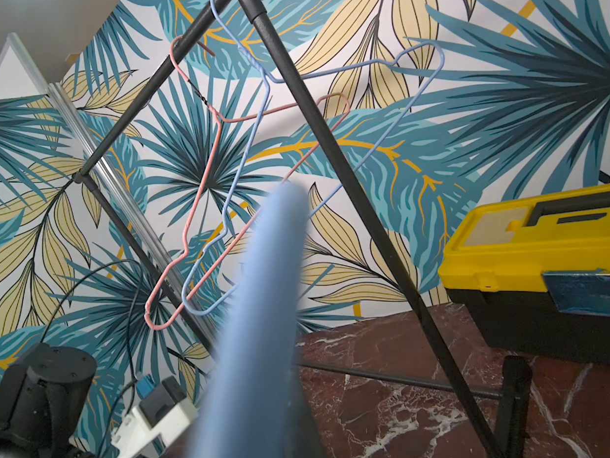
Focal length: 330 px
**If I'm looking through this camera, how far away is the spot at pixel <291, 436> (metres)? Just the number.**
0.074

**the spot at pixel <123, 210> or the spot at pixel <439, 38> nearer to camera**
spot at pixel <439, 38>

**Can you measure the spot at pixel <508, 436> to the spot at pixel <123, 210> (metres)? Just the number.**
1.013

**Depth comparison between the spot at pixel <385, 444> and the spot at pixel <78, 288>: which is farther?**
spot at pixel <78, 288>

**Would you say the spot at pixel <169, 85> or the spot at pixel <508, 436> is farther from the camera?**
spot at pixel <169, 85>

**I want to know how far the spot at pixel <78, 288> is from the spot at pixel <169, 85>. Use metres. Just the number.**
0.546

